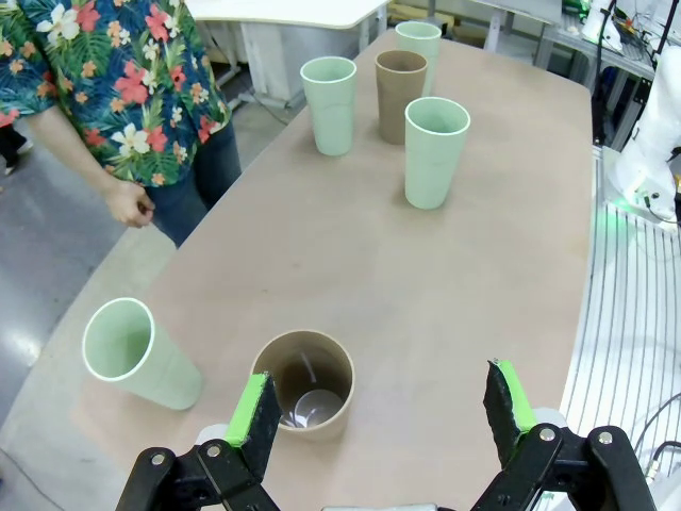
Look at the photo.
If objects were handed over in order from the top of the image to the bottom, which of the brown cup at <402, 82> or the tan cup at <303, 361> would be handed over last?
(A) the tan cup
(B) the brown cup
(A)
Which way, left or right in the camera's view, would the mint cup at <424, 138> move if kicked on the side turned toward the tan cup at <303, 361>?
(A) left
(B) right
(B)
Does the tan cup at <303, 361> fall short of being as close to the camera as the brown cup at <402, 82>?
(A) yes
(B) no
(B)
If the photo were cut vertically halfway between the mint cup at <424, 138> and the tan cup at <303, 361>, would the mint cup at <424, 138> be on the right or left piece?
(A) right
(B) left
(A)
